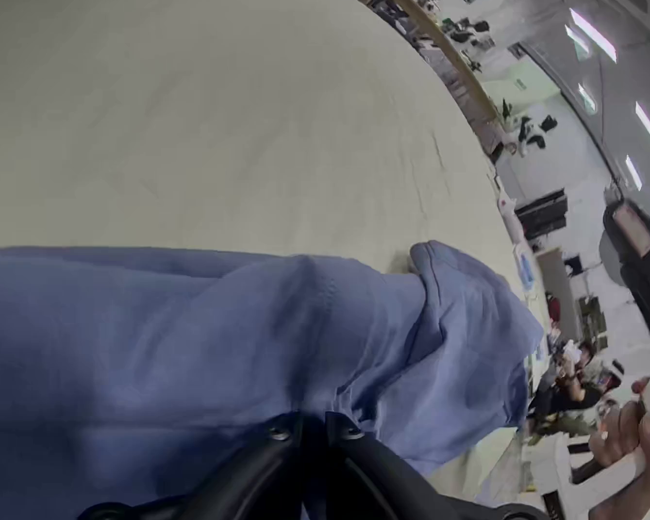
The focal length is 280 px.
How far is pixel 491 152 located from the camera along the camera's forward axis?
3.463 m

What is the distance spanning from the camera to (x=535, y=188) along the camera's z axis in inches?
144.51

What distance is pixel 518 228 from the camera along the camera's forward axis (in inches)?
22.72

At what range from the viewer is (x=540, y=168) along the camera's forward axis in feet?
11.622

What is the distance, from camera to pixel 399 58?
0.409 meters

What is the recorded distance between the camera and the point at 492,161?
348.4 centimetres

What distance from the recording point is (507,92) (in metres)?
3.575

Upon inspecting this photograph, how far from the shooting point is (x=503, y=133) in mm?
3189
